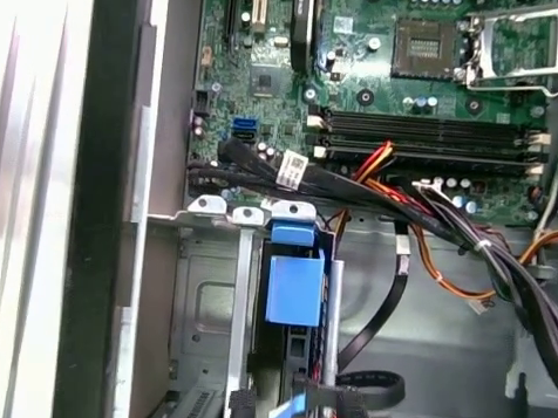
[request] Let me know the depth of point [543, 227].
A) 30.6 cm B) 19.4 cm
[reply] A
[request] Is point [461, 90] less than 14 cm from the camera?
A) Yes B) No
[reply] B
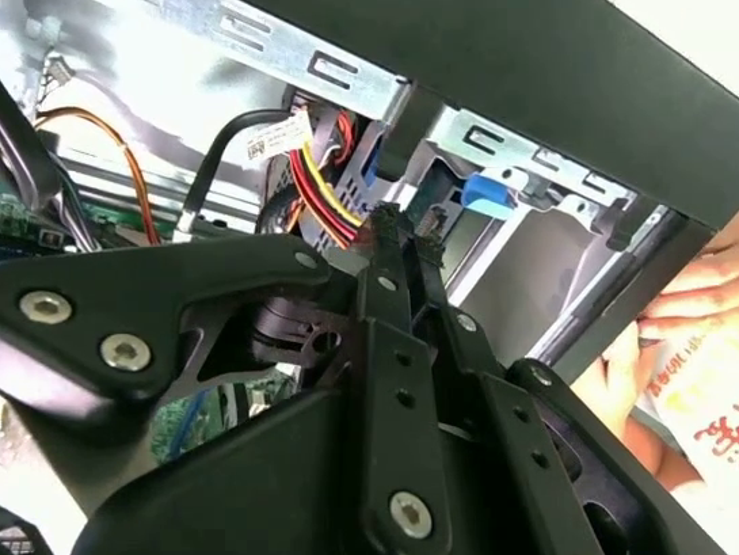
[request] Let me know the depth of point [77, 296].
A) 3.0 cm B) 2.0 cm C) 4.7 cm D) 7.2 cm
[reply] D
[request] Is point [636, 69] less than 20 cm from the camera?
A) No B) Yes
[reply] B
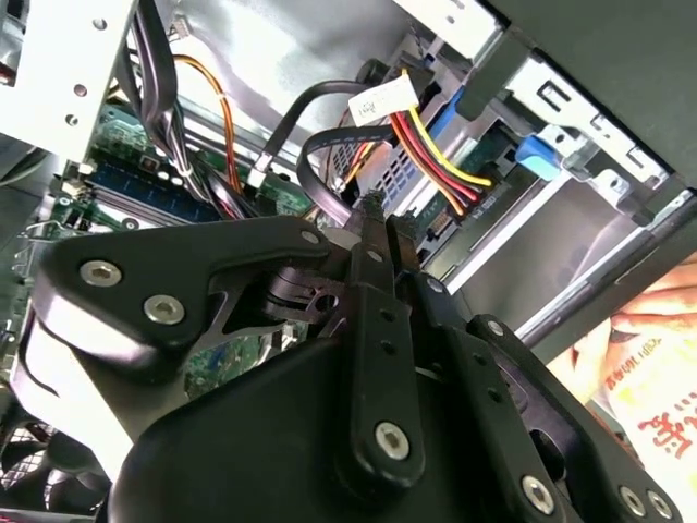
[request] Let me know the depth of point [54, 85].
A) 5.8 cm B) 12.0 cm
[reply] B
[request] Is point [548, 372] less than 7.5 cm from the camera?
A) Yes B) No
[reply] B
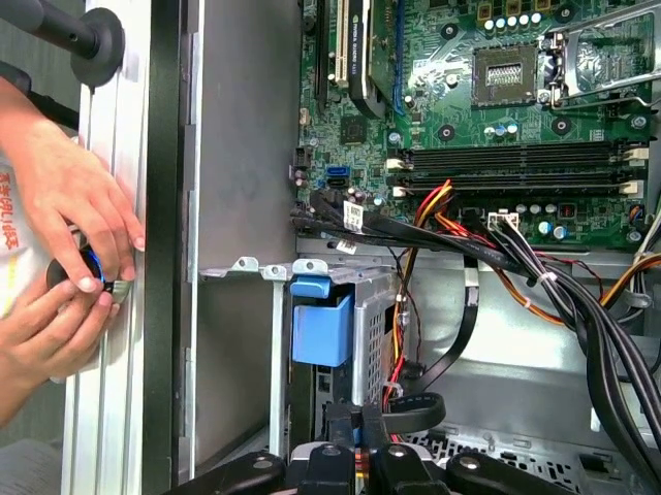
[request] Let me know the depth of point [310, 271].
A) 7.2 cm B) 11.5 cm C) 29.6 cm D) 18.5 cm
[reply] D
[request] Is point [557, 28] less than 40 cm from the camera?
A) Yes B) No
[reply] A
